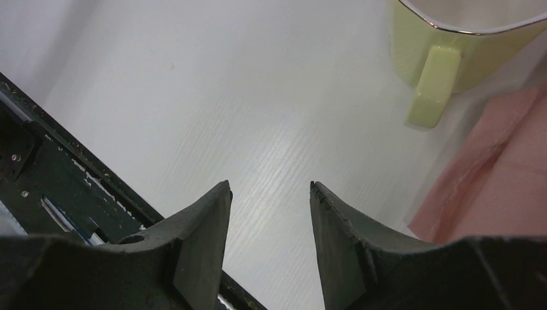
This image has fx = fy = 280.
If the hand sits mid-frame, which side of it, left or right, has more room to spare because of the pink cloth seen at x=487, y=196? Left.
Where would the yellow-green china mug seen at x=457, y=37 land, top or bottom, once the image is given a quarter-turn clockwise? Bottom.
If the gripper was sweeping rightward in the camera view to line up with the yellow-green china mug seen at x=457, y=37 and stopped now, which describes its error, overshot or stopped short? Stopped short.
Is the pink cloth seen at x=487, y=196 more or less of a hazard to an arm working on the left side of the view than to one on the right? Less.
